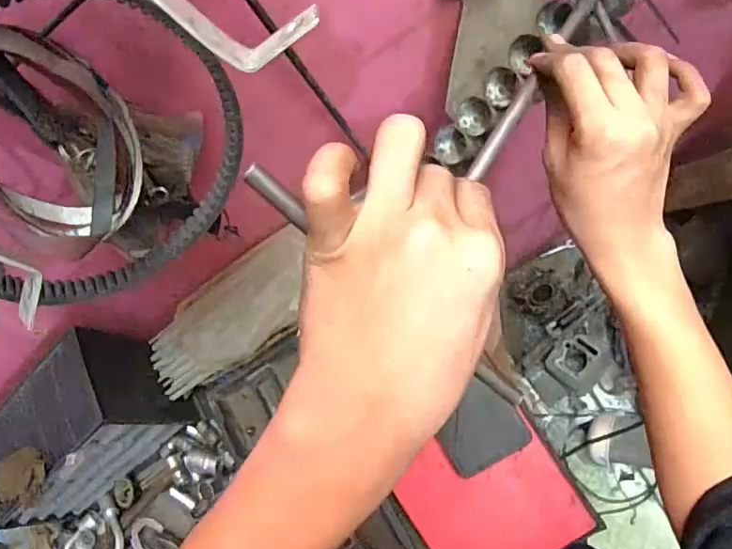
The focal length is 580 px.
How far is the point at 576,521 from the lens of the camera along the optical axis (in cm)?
56.2

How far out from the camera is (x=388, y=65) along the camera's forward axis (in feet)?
1.891

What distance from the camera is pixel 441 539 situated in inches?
23.93

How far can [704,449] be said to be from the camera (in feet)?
1.007

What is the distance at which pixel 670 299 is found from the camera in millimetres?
321

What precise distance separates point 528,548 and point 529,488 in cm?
7.0

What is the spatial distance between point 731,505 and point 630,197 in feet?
0.672

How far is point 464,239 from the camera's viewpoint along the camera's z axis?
0.222 meters

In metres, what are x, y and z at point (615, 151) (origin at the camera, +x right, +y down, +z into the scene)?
(0.132, -0.071, 0.293)

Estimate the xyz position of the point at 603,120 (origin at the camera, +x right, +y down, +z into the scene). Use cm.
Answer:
(12.4, -8.7, 29.0)

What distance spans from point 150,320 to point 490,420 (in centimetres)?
45.9

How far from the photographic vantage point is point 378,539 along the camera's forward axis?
0.640 metres

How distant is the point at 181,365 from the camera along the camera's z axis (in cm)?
71.1

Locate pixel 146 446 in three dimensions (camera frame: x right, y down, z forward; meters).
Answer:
(-0.306, 0.209, 0.714)

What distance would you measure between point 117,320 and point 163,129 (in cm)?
31.4

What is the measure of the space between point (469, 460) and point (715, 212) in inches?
39.57

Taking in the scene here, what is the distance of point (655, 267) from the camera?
0.325 meters
